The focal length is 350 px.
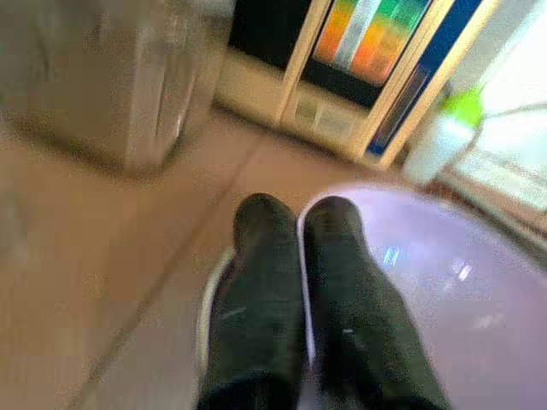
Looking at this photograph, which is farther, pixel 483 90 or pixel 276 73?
pixel 483 90

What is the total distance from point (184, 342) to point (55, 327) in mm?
58

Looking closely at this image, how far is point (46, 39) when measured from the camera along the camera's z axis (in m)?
0.19

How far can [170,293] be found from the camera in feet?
0.61

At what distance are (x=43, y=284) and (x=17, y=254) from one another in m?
0.02

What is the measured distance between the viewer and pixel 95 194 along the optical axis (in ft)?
0.72

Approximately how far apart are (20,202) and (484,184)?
53.9cm

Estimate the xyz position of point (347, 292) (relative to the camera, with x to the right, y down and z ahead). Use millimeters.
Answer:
(13, 15, 62)

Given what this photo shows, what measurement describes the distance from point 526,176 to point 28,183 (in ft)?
1.93

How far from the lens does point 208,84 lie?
257 millimetres

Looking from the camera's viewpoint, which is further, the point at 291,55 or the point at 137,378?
the point at 291,55

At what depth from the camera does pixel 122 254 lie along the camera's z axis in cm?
19.4

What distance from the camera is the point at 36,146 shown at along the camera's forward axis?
23.4 centimetres

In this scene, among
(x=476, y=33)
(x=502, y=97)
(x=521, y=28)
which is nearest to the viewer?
(x=476, y=33)

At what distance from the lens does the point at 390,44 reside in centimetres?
28.3

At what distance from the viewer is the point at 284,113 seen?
0.33m

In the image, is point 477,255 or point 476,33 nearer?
point 477,255

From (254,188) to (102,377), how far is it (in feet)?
0.57

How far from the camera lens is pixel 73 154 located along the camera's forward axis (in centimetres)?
24.0

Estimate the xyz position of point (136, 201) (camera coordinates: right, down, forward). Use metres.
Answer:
(-0.092, -0.004, 0.228)

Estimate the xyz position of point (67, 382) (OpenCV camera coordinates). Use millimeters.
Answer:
(-85, 72, 141)

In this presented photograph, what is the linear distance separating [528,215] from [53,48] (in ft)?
1.83

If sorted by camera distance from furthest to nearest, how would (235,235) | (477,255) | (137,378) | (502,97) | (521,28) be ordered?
(502,97) > (521,28) > (477,255) > (137,378) > (235,235)
